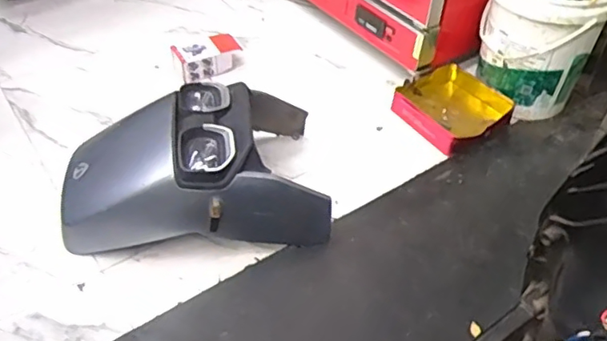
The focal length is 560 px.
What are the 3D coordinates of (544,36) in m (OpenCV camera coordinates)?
(0.584, -0.326, 1.355)

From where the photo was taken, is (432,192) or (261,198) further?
(432,192)

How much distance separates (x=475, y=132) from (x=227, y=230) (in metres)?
0.734

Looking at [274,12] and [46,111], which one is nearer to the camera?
[46,111]

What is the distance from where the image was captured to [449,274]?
118.2cm

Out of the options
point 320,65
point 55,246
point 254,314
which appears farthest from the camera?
point 320,65

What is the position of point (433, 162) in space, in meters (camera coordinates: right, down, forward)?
(0.331, -0.021, 1.418)

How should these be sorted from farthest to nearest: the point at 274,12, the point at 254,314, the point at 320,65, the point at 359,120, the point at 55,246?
the point at 274,12 > the point at 320,65 > the point at 359,120 > the point at 55,246 > the point at 254,314

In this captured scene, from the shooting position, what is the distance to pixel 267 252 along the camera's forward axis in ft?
3.883

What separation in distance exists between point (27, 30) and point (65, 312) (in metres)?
0.962

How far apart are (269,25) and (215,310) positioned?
3.479 feet

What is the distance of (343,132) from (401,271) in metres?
0.463

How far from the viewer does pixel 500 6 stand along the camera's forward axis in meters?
1.408

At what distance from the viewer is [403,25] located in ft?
5.113

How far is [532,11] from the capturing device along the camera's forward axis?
4.418 feet

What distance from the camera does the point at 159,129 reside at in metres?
1.152

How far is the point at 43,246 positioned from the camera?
1.251 m

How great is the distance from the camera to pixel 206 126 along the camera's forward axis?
1136 millimetres

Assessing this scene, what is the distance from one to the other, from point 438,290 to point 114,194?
69.2 cm

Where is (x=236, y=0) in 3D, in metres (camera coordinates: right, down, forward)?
(-0.232, -0.589, 1.933)

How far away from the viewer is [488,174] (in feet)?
4.577

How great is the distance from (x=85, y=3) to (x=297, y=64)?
2.552 feet

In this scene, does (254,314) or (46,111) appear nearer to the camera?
(254,314)
